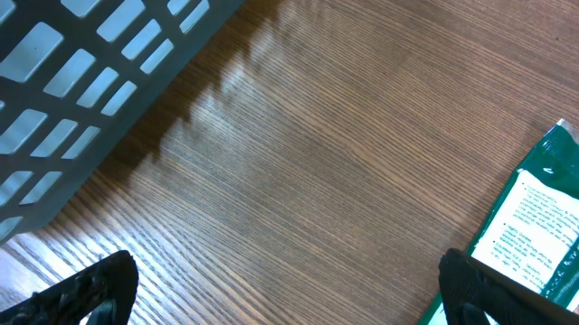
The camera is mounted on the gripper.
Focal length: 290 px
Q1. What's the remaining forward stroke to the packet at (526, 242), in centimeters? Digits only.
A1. 8.6

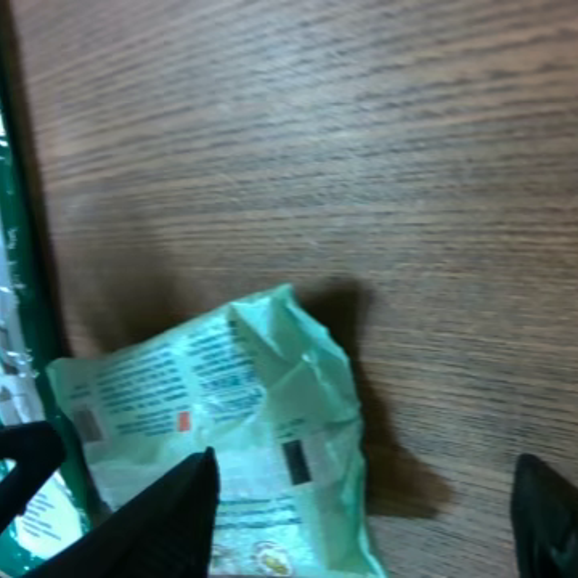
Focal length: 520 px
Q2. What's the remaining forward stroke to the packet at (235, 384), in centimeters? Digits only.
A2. 3.8

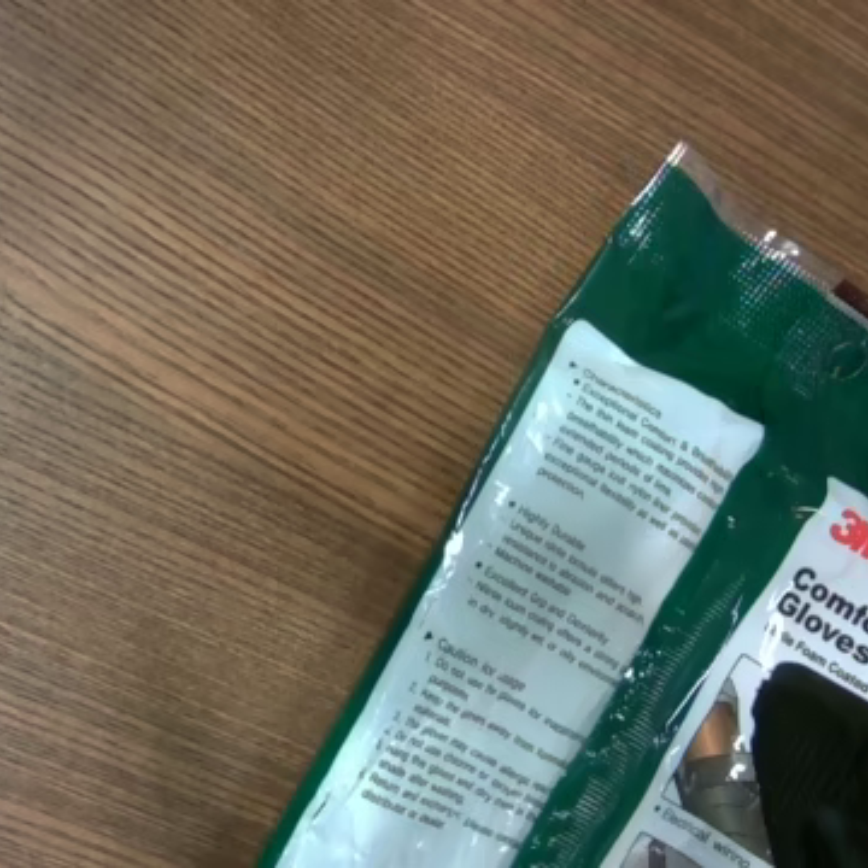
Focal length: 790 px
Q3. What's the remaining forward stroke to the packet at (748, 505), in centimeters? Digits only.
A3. 8.4

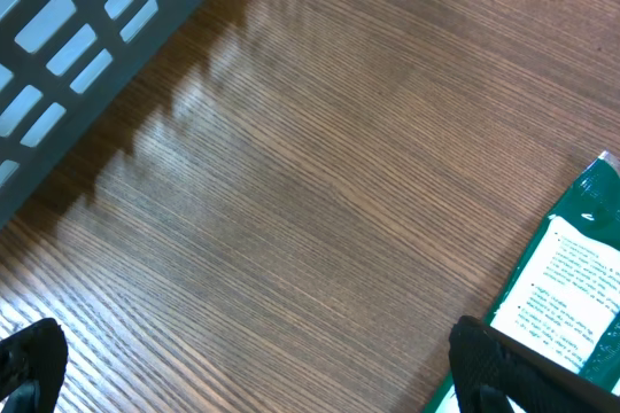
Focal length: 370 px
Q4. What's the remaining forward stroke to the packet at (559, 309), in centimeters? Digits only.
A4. 8.6

